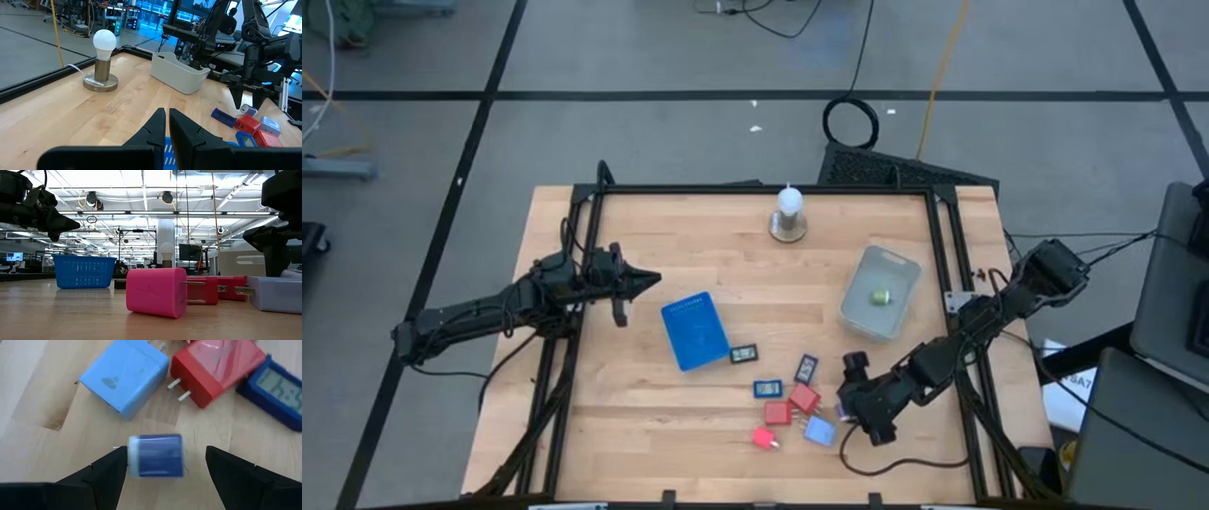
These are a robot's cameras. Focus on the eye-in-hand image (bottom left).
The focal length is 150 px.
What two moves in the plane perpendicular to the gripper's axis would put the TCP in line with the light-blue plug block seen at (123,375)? left by 3 centimeters, up by 5 centimeters
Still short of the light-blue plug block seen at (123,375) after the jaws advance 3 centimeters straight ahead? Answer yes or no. no
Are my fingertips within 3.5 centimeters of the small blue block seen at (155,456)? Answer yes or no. yes
